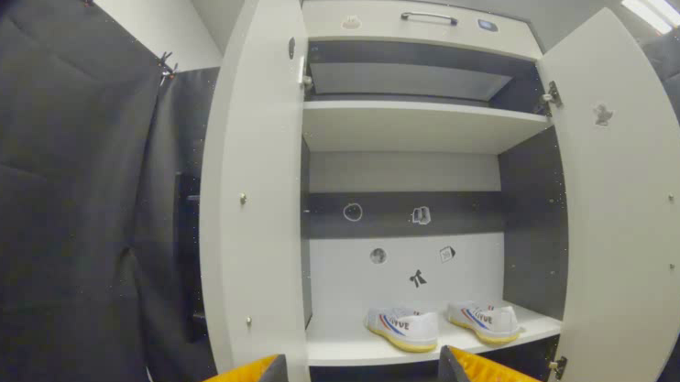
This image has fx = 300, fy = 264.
Can you tell me which is farther away, the open shoe cabinet near (410, 128) or the spot at (213, 303)?
The open shoe cabinet near (410, 128)
I want the depth gap: how far behind the spot at (554, 61) is the spot at (170, 104)?
Around 77.8 cm
Next, the distance between the open shoe cabinet near (410, 128) and the spot at (222, 362).
Around 60.0 cm
depth from camera for the spot at (290, 122)
Around 41.0 cm
